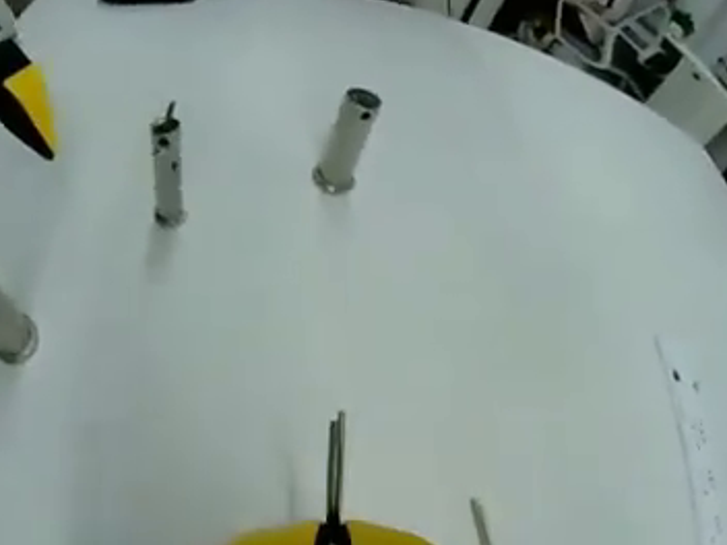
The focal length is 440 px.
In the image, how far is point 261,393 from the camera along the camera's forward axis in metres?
0.18

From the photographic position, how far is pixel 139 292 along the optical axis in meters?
0.19

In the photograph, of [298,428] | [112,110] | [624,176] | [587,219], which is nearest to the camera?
[298,428]

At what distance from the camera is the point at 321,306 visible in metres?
0.22

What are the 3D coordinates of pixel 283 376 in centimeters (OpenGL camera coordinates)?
(-3.6, -4.7, -19.2)

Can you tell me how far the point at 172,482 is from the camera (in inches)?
5.96

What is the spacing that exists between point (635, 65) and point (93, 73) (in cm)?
355.6

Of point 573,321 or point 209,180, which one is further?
point 573,321

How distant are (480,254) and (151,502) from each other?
0.23 metres

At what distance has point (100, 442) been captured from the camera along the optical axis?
0.15 m

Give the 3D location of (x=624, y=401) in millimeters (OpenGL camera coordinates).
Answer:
(183, -81, -253)

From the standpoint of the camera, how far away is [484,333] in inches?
9.51

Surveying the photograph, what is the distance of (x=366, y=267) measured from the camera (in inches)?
9.42

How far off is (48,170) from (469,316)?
0.27 metres

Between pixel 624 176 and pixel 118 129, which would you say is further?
pixel 624 176

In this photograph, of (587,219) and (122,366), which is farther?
(587,219)

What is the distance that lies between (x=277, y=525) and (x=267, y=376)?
0.07 meters

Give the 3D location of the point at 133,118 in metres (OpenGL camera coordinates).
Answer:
(-0.149, 0.108, -0.250)

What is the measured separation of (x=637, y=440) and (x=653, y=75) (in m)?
3.43

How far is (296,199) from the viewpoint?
0.25 metres

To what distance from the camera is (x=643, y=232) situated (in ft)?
1.24

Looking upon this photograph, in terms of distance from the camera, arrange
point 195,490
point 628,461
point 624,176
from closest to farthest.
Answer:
point 195,490 < point 628,461 < point 624,176

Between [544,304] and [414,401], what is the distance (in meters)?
0.12
